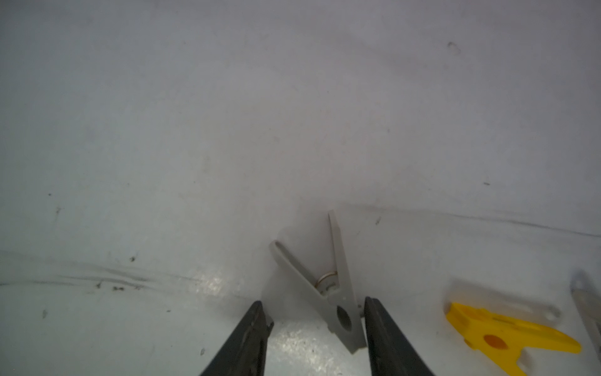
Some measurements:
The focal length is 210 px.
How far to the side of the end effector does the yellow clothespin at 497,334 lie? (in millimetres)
82 to the right
